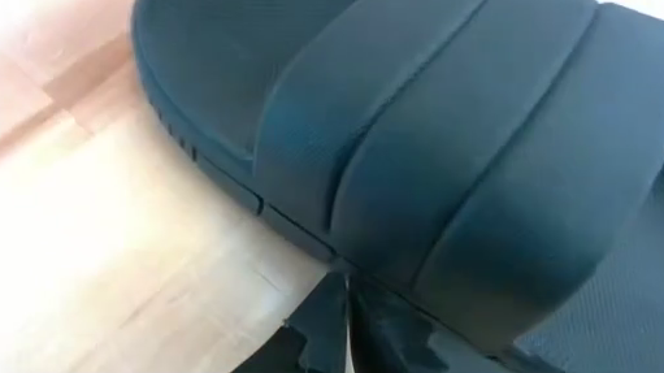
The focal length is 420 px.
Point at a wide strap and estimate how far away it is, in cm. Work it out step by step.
Location: (558, 195)
Edges: (514, 138), (630, 219)
Apparent size = sqrt((630 - 514)^2 + (219 - 138)^2) = 141 px
True size ≈ 2.4 cm
Distance from the camera = focal length * true size / apparent size = 420 * 2.4 / 141 = 7.1 cm
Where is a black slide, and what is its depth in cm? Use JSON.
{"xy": [430, 117], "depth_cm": 8.2}
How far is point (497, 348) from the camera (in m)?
0.100
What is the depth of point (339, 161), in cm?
8.8
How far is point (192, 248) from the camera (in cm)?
11.8
